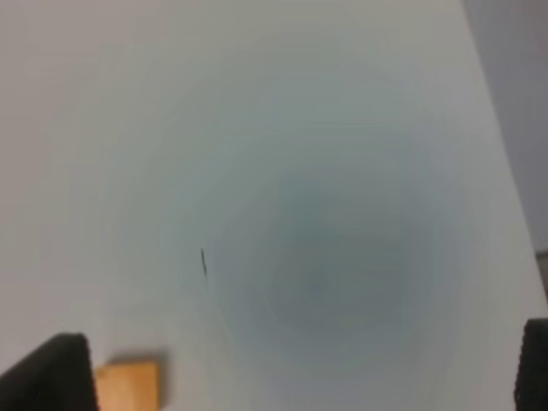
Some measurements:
Taking depth into account, the surface at (236, 206) and the surface at (59, 212) are fourteen centimetres apart.
The distance from the camera to the surface at (59, 212) exceeds that to the orange cube at (128, 390) by six centimetres.
The distance from the camera to the surface at (545, 6) is fifty-seven centimetres.
